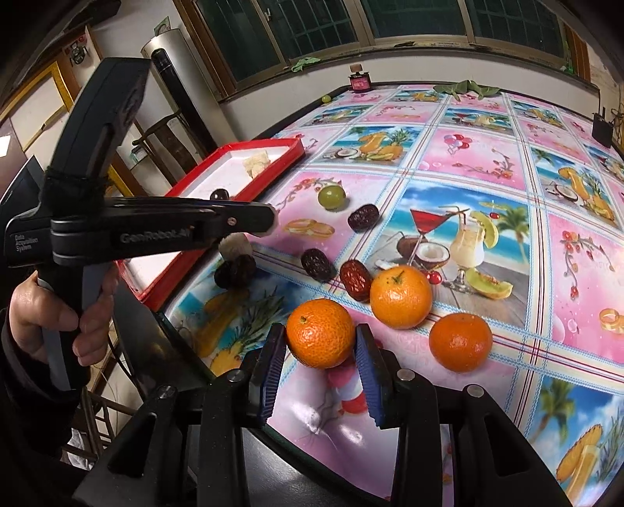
Query: Length of the straight line joining the surface at (446, 205) and the surface at (395, 403) in mm? Number only.
Result: 178
Query: Along the viewing direction, how far away is the surface at (446, 205) in mm? Number only.
Result: 185
Query: depth from camera for the surface at (487, 233)
Measure in mm. Number only.
Result: 155
Query: Which is farther away in this picture, the surface at (202, 180) or the surface at (362, 180)?
Result: surface at (202, 180)
Query: in the picture how much farther away the surface at (370, 447) is than the surface at (395, 403)
Measure in mm. Number only.
Result: 31
Query: I want to know how far the surface at (432, 176) is from the camera. Measure in mm. Number only.
Result: 216
Query: Let me check the distance from the surface at (432, 176) to the surface at (202, 180). Measure in mm. Number only.
Result: 391
